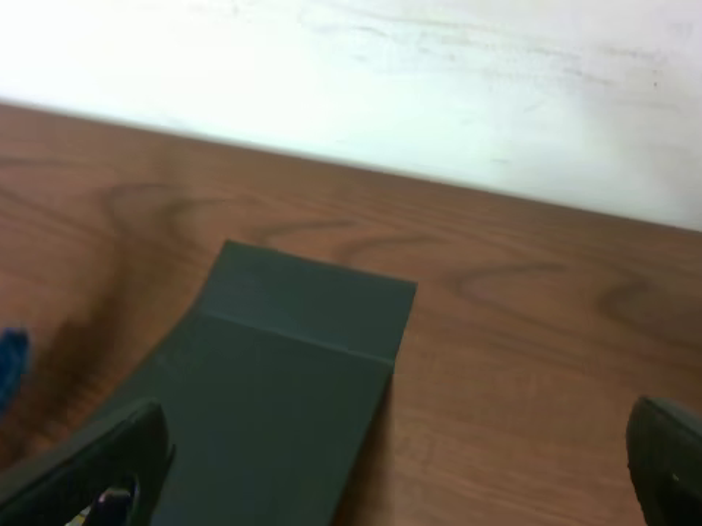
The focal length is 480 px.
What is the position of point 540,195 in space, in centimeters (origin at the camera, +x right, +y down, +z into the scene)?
(19.3, -6.9, 46.8)

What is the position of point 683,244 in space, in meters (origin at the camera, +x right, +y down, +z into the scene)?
(0.304, -0.017, 0.407)

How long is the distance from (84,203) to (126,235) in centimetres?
7.8

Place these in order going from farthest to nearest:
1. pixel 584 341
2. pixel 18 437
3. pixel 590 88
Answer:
pixel 18 437 → pixel 584 341 → pixel 590 88

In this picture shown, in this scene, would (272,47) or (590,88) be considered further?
(272,47)

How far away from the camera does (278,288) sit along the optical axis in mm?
454

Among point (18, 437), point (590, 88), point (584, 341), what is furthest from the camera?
point (18, 437)

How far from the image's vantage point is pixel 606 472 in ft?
1.10

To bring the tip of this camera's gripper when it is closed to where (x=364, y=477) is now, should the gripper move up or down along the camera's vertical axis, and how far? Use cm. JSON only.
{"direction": "down", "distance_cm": 13.0}

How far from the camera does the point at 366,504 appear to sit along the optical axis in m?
0.36

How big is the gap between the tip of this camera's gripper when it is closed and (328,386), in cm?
29.5

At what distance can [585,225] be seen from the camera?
1.420 ft

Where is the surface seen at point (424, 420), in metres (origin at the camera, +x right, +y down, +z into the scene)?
(0.060, 0.126, 0.376)

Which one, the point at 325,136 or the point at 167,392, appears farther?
the point at 325,136

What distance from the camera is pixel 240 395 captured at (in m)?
0.38

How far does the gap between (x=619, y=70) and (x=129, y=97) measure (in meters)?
0.53

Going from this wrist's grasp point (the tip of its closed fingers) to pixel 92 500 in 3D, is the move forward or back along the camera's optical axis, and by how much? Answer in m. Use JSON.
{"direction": "back", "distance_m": 0.020}

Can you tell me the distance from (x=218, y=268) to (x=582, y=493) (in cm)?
36.9

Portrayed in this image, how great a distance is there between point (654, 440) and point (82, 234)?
56.6 cm

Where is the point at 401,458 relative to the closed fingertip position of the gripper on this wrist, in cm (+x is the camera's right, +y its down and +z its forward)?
(3.2, 11.7, 27.2)

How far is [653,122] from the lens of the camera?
0.36 meters

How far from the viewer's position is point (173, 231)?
511mm

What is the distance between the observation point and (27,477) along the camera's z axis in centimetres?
7.1

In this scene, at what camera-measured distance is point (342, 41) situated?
1.356ft

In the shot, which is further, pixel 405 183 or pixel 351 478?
pixel 405 183

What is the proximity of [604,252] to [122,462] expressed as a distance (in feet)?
1.42

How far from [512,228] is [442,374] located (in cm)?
15.8
